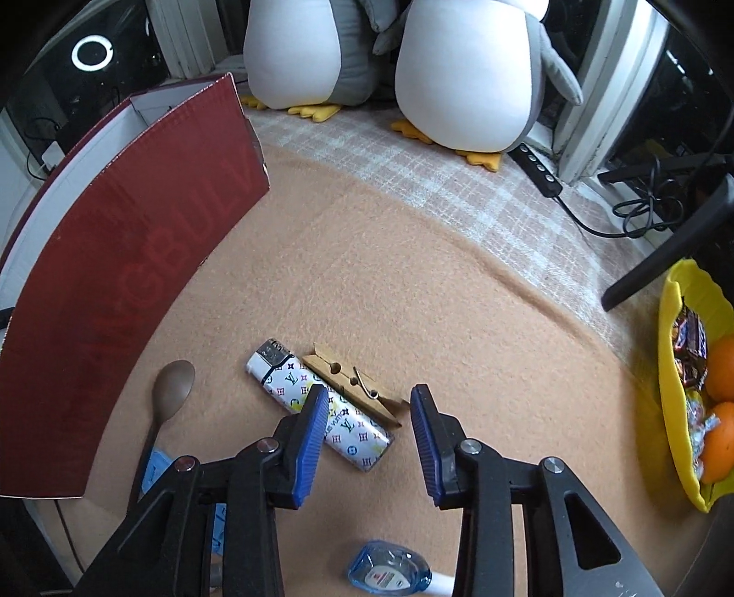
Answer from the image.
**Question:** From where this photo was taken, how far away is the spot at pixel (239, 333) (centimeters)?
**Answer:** The spot at pixel (239, 333) sits about 15 centimeters away.

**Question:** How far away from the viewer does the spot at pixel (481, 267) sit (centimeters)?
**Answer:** Roughly 17 centimeters.

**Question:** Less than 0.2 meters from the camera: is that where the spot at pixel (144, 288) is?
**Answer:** Yes

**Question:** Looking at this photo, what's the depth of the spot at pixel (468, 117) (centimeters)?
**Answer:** 16 centimeters, roughly.

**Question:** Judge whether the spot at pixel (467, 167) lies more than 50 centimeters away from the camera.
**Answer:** No

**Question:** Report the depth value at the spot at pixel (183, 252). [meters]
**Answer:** 0.15 meters from the camera.

